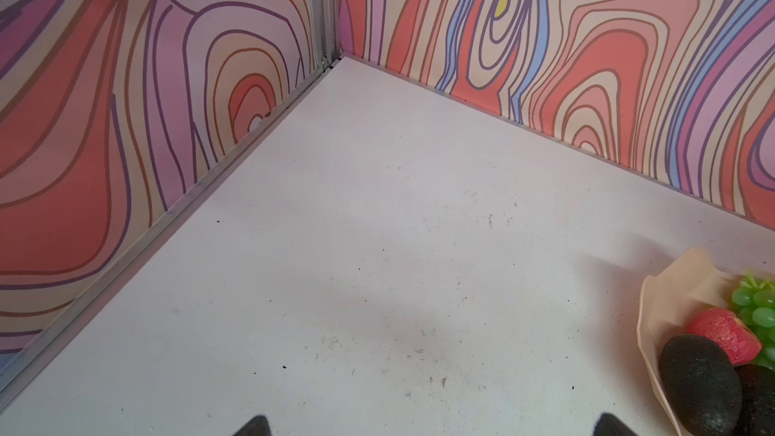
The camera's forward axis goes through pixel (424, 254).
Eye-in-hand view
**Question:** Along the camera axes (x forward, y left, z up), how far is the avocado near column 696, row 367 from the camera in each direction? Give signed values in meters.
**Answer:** [0.312, -0.260, -0.104]

